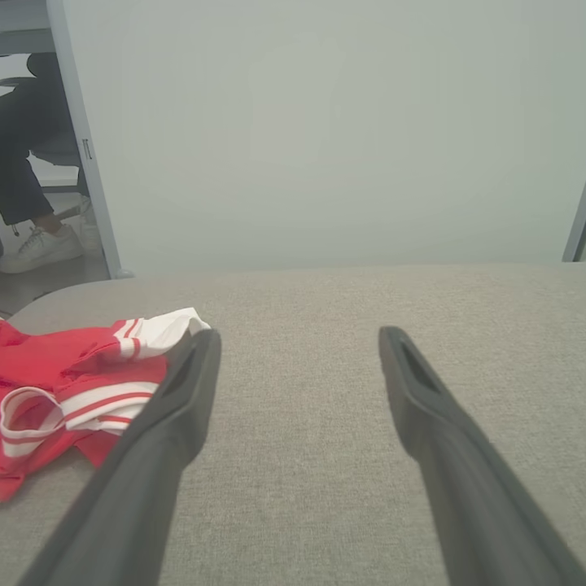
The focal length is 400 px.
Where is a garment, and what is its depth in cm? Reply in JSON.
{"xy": [15, 120], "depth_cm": 132.2}
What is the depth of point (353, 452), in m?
0.262
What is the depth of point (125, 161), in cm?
76.1
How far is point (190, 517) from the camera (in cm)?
22.8
